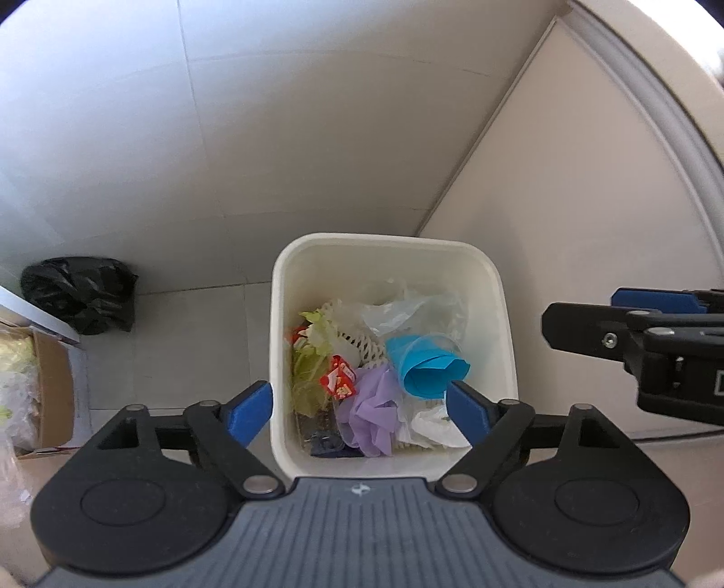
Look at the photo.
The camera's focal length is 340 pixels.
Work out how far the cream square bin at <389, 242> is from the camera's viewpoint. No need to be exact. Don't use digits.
thirty centimetres
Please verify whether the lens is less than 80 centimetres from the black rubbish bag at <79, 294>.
yes
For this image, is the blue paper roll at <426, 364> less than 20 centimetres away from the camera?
no
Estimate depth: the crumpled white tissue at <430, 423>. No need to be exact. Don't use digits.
thirty-one centimetres
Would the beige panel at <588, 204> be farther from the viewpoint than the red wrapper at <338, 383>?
no
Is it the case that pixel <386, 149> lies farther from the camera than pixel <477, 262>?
yes
